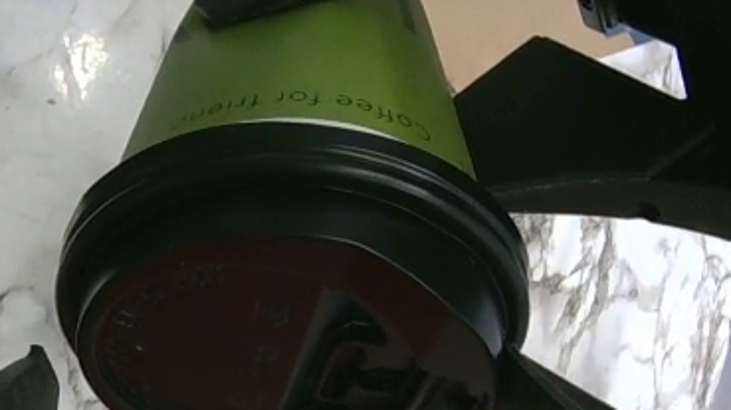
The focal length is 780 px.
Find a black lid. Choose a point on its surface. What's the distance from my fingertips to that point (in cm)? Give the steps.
Where the fingertips would meet: pixel (270, 380), depth: about 14.9 cm
Black lid: pixel (294, 298), depth: about 12.8 cm
Ahead = object depth - fingertip depth = 12.8 - 14.9 = -2.1 cm
Right of the fingertips: about 0.5 cm
Down from the fingertips: about -1.6 cm
Distance = sqrt(ahead^2 + right^2 + down^2) = sqrt((-2.1)^2 + 0.5^2 + (-1.6)^2) = 2.7 cm
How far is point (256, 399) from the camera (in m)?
0.149
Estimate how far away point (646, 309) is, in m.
0.621
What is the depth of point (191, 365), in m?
0.144
